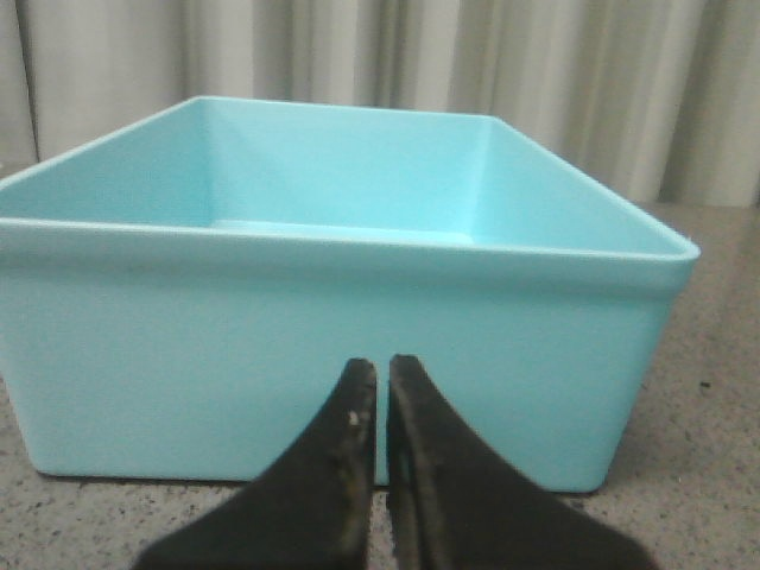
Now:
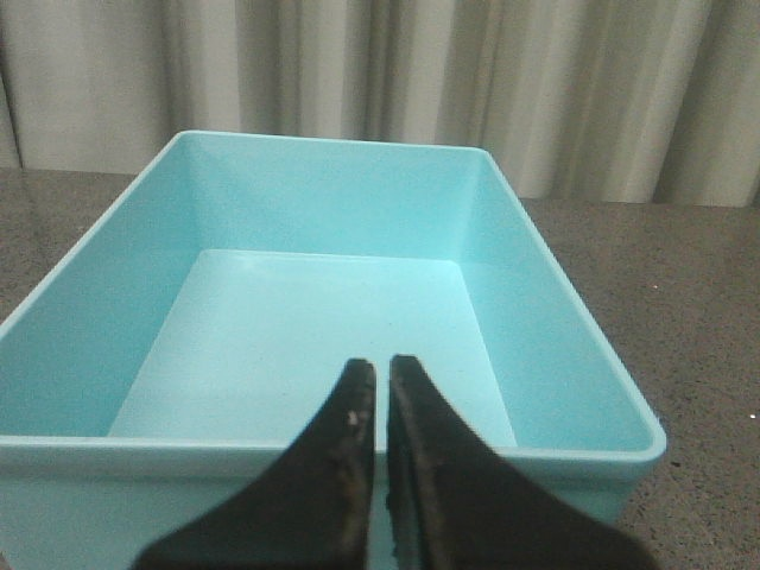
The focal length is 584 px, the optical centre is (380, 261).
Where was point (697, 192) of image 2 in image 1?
[701, 193]
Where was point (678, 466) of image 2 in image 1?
[708, 386]
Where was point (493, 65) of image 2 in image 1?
[497, 67]
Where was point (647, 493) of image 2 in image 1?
[679, 405]
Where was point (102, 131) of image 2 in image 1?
[118, 126]
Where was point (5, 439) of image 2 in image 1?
[27, 226]
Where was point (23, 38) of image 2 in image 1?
[47, 35]
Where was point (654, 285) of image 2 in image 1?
hidden
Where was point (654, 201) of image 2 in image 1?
[661, 201]
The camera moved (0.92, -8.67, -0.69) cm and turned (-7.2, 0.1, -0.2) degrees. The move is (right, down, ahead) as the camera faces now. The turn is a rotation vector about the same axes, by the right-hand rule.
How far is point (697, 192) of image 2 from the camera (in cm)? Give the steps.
Same point in image 1: (701, 193)
Lens distortion: small
Corrected for the turn = (701, 193) rotated by (7.2, -0.1, 0.2) degrees = (707, 118)
Parallax in y = 118 − 192 = -74 px
Pixels from centre = 118 − 261 = -143 px
Depth = (focal length × move down − pixels from centre × move ahead) ÷ parallax = (584 × (-8.67) − (-143) × (-0.69)) ÷ (-74) = (-5063.28 − 98.67) ÷ (-74) = -5161.95 ÷ (-74) = 69.8 cm
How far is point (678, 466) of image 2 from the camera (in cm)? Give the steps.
Same point in image 1: (708, 386)
Lens distortion: small
Corrected for the turn = (708, 386) rotated by (7.2, -0.1, 0.2) degrees = (700, 312)
Parallax in y = 312 − 466 = -154 px
Pixels from centre = 312 − 261 = 51 px
Depth = (focal length × move down − pixels from centre × move ahead) ÷ parallax = (584 × (-8.67) − 51 × (-0.69)) ÷ (-154) = (-5063.28 − (-35.19)) ÷ (-154) = -5028.09 ÷ (-154) = 32.6 cm
